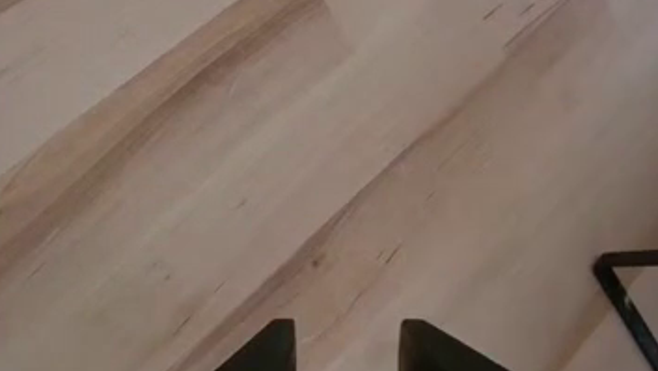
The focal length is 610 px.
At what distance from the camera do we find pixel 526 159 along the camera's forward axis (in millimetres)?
309

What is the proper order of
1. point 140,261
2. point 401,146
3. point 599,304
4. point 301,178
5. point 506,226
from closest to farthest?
1. point 140,261
2. point 301,178
3. point 401,146
4. point 506,226
5. point 599,304

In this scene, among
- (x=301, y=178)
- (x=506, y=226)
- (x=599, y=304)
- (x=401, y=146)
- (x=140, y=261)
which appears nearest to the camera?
(x=140, y=261)

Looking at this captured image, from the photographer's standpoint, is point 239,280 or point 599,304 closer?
point 239,280

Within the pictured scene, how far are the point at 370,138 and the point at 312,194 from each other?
1.49 inches

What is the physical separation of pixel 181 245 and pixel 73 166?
0.049 metres

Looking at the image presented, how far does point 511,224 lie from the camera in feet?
0.990

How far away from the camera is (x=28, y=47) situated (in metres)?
0.217

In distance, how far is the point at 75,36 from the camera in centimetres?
22.4

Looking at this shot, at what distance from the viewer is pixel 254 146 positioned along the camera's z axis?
0.250m

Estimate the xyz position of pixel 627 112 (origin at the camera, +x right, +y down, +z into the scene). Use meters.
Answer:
(0.161, -0.039, 0.342)

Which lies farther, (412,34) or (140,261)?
(412,34)

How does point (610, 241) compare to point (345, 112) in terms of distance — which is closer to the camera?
point (345, 112)

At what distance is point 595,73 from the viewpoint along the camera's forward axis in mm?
334

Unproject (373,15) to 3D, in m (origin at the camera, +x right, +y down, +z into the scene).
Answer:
(0.019, -0.075, 0.280)

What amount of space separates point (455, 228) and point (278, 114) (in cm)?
10.0

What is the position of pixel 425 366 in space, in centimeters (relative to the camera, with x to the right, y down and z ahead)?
(1.4, 2.6, 8.6)

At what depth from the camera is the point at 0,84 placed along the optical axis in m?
0.212

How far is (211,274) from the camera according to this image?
237mm

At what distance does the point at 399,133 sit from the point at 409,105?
1.4 centimetres

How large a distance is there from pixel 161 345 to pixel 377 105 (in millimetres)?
139

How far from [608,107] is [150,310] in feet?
0.853

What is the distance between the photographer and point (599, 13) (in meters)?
0.339
